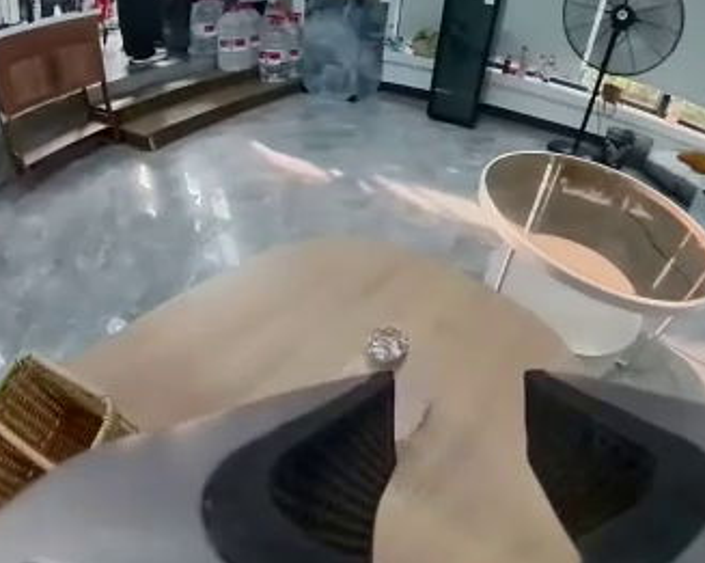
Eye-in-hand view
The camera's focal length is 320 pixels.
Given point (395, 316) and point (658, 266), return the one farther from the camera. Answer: point (658, 266)
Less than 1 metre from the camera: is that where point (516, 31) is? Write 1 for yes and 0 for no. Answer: 0
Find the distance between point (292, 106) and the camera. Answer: roughly 2.427 metres
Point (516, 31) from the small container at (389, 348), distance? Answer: roughly 3.123 metres
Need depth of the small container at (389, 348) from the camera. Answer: roughly 0.261 metres
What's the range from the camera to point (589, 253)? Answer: roughly 0.859 metres
